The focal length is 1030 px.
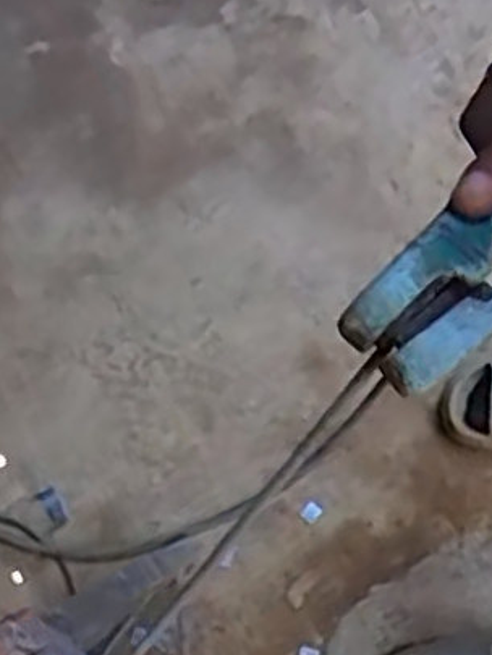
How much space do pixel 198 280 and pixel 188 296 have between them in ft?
0.085

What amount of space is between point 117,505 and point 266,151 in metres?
0.526

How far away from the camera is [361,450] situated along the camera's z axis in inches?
51.94

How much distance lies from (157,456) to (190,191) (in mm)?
371

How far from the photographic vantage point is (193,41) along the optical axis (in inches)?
59.42

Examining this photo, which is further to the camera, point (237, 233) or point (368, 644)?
point (237, 233)

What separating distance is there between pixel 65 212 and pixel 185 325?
0.239 metres

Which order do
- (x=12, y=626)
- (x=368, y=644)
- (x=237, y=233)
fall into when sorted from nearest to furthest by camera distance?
(x=12, y=626) < (x=368, y=644) < (x=237, y=233)

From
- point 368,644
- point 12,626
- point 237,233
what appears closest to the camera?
point 12,626

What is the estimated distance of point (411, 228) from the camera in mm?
1403

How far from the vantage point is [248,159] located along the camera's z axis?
143.9cm

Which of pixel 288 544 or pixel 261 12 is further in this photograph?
pixel 261 12

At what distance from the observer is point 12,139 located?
1467 mm

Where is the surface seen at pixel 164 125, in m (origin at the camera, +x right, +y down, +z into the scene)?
(-0.115, -0.285, 1.469)

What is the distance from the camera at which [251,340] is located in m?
1.373

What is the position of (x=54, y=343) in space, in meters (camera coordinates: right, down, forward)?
(-0.257, 0.022, 1.387)

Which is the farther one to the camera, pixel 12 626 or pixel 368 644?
pixel 368 644

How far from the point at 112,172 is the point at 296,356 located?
14.73 inches

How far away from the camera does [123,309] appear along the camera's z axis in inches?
55.18

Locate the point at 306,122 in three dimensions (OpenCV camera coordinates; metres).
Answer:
(0.085, -0.287, 1.459)

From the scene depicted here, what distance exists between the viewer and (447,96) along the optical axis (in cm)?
145.9

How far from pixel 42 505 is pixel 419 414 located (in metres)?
0.501

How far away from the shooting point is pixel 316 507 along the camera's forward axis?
4.314ft
